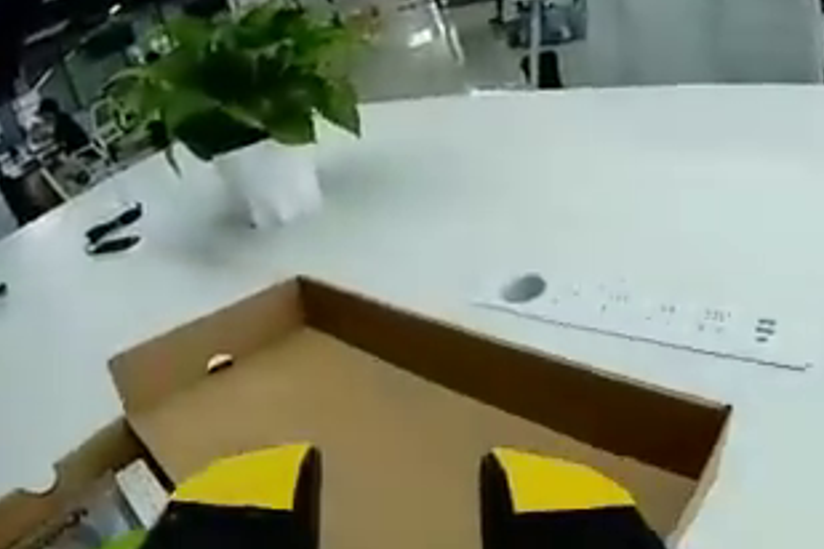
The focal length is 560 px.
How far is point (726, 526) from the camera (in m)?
0.21
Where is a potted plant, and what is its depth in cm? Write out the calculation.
Location: (238, 89)
Endpoints: (204, 158), (311, 14)
Size in the image = √((311 − 204)² + (158 − 14)²) = 179 px
Physical size ≈ 24.5 cm
Depth = focal length × physical size ÷ size in the image = 560 × 24.5 ÷ 179 = 76.6 cm
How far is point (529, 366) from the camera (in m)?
0.26
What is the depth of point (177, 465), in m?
0.26
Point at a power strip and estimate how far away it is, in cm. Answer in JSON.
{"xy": [593, 307], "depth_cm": 42.1}
